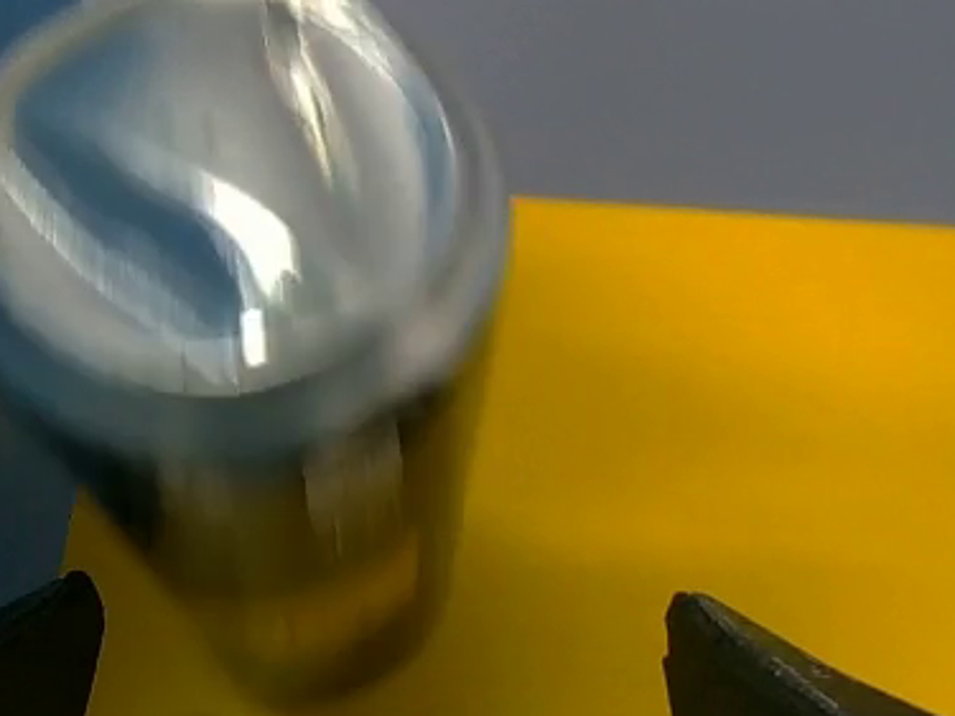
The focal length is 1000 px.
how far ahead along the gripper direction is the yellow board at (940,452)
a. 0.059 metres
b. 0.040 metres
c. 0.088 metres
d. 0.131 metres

c

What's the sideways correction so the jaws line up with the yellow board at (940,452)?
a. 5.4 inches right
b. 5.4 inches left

a

